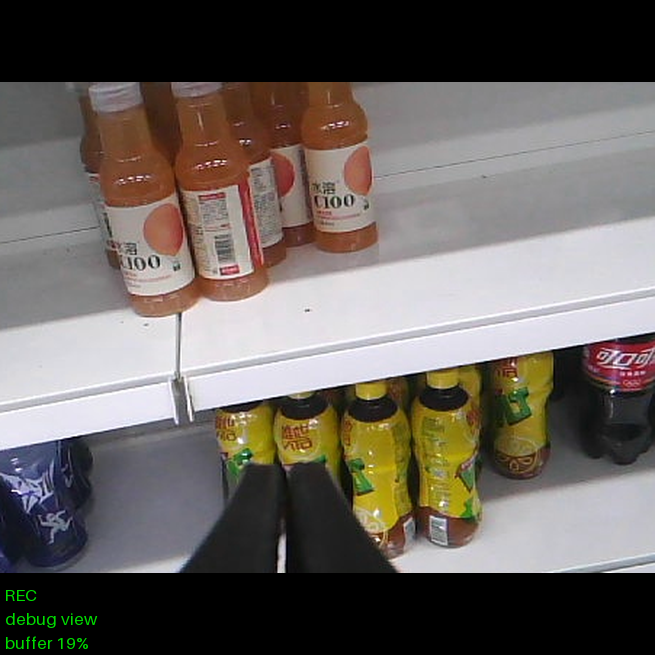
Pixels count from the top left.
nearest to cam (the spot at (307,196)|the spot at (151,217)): The spot at (151,217)
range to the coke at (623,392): 31.2 inches
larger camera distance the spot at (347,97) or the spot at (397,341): The spot at (347,97)
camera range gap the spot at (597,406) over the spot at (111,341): 8.3 inches
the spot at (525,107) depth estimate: 33.4 inches
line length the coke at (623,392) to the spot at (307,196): 15.7 inches
